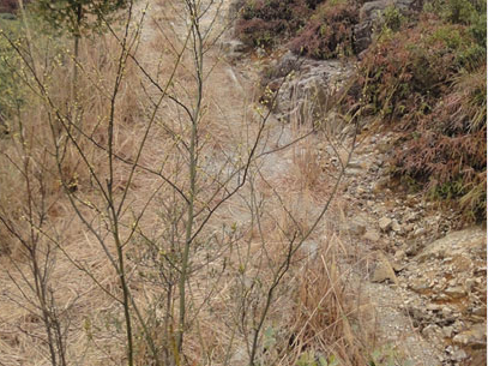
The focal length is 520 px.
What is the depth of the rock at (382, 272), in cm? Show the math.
Edges: (370, 274), (395, 274)
Physical span ≈ 11.9 cm
Apparent span = 395 - 370 = 25 px
Distance from the camera = focal length · physical span / apparent span = 520 · 11.9 / 25 = 247.5 cm
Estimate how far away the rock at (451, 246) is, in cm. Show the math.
Edges: (417, 255), (485, 252)
Physical span ≈ 34.5 cm
Apparent span = √((485 - 417)² + (255 - 252)²) = 68 px
Distance from the camera = focal length · physical span / apparent span = 520 · 34.5 / 68 = 263.8 cm
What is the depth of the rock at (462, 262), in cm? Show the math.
Edges: (450, 263), (471, 263)
Physical span ≈ 10.0 cm
Apparent span = 471 - 450 = 21 px
Distance from the camera = focal length · physical span / apparent span = 520 · 10.0 / 21 = 247.6 cm
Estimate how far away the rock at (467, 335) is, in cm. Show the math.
Edges: (452, 338), (486, 336)
Physical span ≈ 13.6 cm
Apparent span = √((486 - 452)² + (338 - 336)²) = 34 px
Distance from the camera = focal length · physical span / apparent span = 520 · 13.6 / 34 = 208.0 cm
